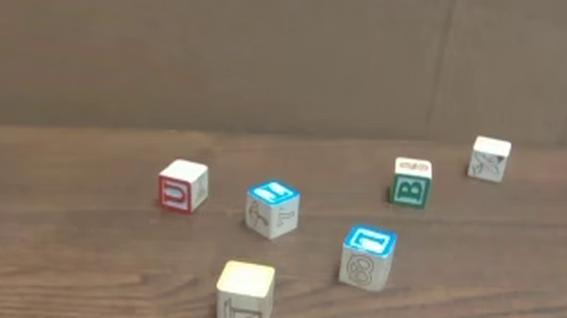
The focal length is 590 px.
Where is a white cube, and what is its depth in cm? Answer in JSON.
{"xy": [273, 197], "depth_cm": 43.8}
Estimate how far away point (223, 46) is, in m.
0.591
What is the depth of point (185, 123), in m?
0.637
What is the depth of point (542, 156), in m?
0.592
